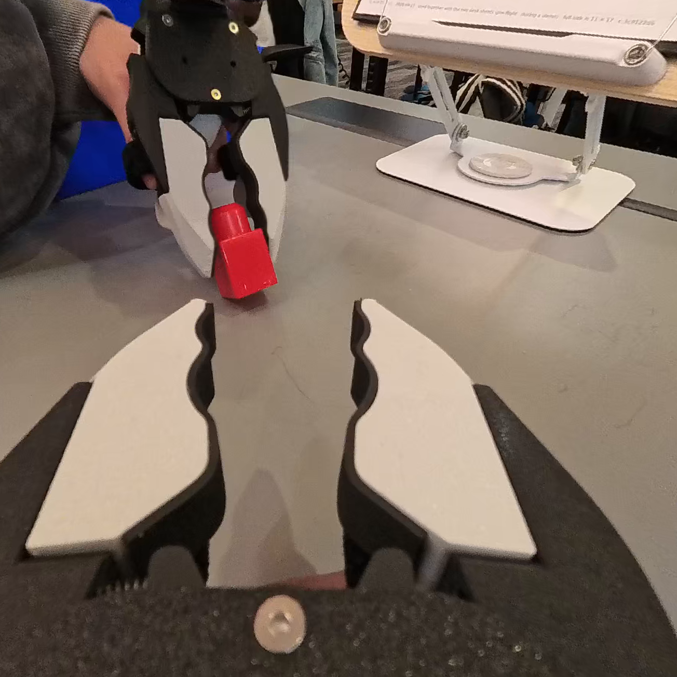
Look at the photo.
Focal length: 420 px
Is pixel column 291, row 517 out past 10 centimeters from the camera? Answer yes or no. Yes
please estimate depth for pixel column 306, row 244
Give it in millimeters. 350 millimeters
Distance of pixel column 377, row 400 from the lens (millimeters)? 90 millimeters
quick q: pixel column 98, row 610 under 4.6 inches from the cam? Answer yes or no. Yes
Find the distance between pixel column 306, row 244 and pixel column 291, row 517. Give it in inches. 9.1 inches
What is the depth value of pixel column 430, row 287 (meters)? 0.316 meters
